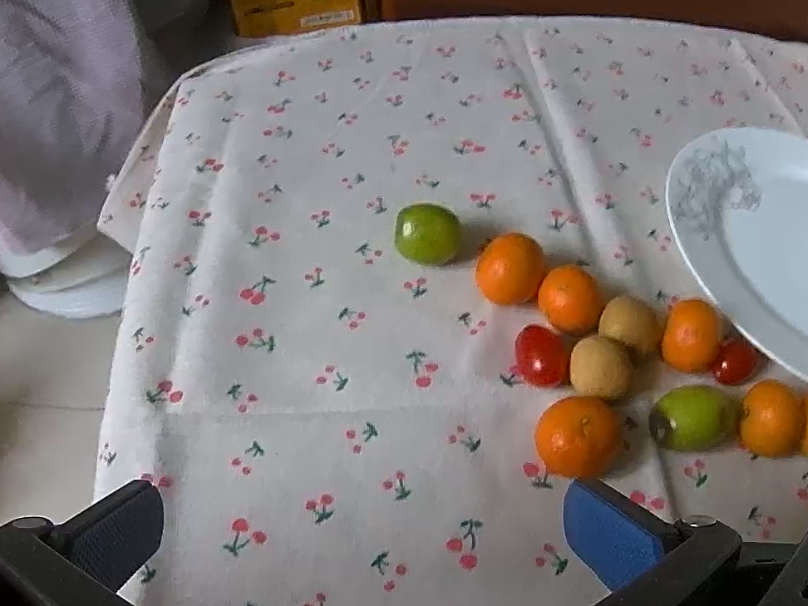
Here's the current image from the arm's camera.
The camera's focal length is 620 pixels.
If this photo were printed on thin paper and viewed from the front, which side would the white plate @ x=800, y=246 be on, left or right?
Right.
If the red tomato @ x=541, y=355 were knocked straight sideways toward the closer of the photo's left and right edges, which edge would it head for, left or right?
Right.
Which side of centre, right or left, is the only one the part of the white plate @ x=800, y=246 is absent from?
Left.
